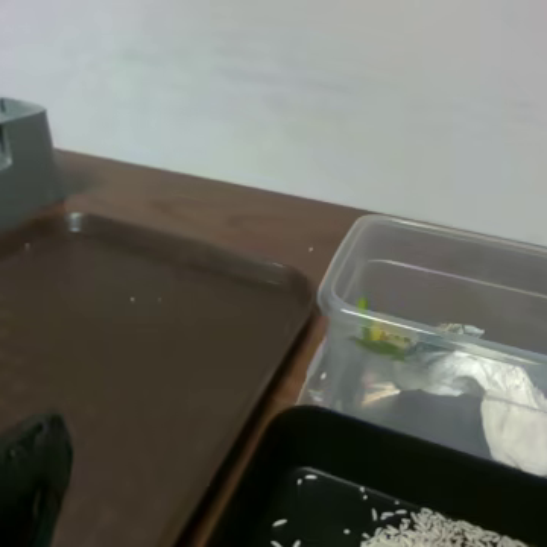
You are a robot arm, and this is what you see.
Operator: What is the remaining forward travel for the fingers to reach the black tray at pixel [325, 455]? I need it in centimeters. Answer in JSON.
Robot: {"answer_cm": 14}
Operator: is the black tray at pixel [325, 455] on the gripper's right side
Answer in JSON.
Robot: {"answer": true}
